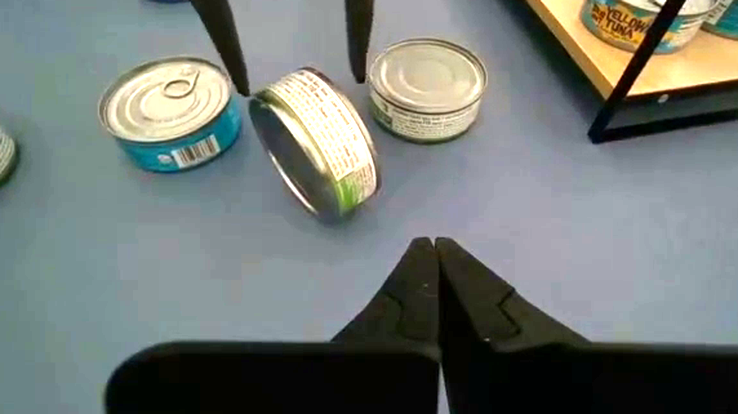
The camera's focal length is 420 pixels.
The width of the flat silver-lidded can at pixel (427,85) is 82 mm.
